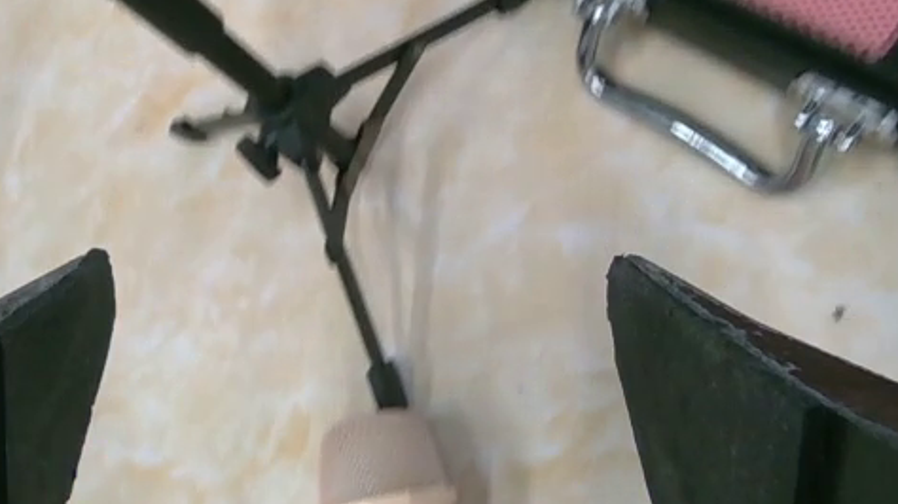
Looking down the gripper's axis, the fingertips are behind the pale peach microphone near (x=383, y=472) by 0.6in.
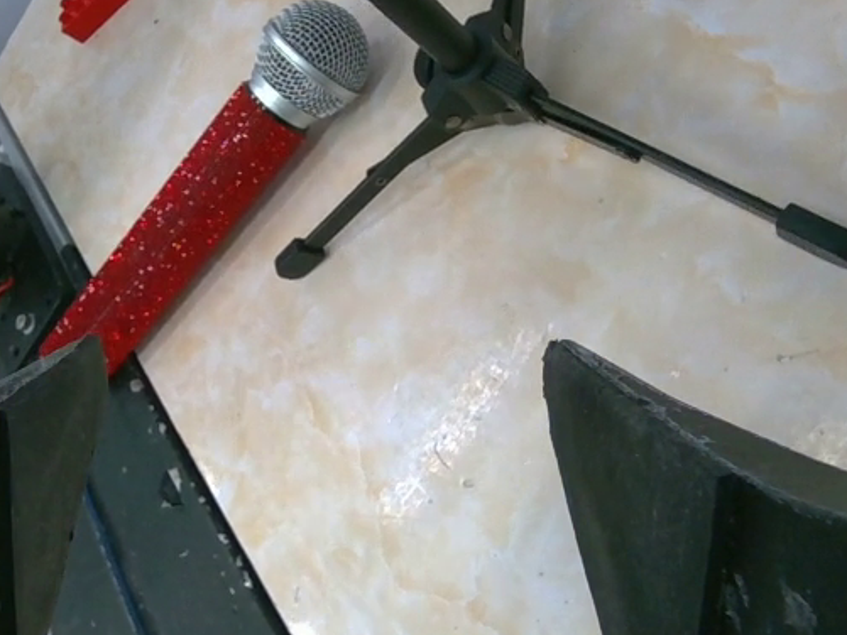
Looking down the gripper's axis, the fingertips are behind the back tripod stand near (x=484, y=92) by 4.7in.
